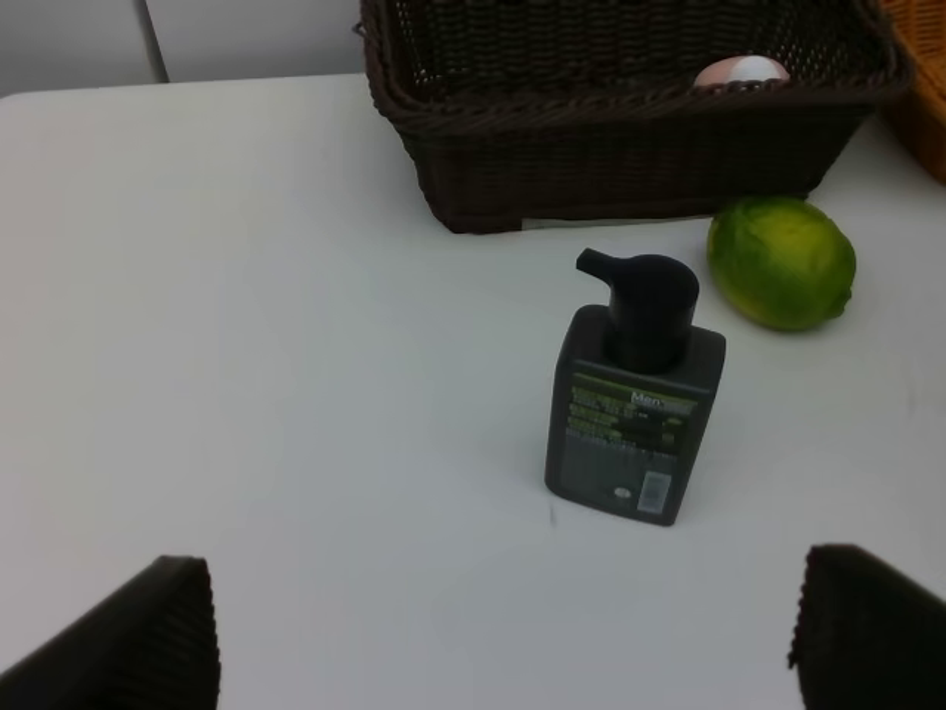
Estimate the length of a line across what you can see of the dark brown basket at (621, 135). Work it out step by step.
Physical size ≈ 26.2 cm
Opposite edges: (382, 116), (868, 116)
Size in pixels = 868 − 382 = 486 px
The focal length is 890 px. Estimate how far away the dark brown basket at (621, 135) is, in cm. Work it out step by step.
Depth = focal length × physical size ÷ size in pixels = 890 × 26.2 ÷ 486 = 48.0 cm
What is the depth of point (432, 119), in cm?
45.0
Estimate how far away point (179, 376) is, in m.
0.466
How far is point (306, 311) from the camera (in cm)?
49.6
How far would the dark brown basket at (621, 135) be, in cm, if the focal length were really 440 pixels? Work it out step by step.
Depth = focal length × physical size ÷ size in pixels = 440 × 26.2 ÷ 486 = 23.7 cm
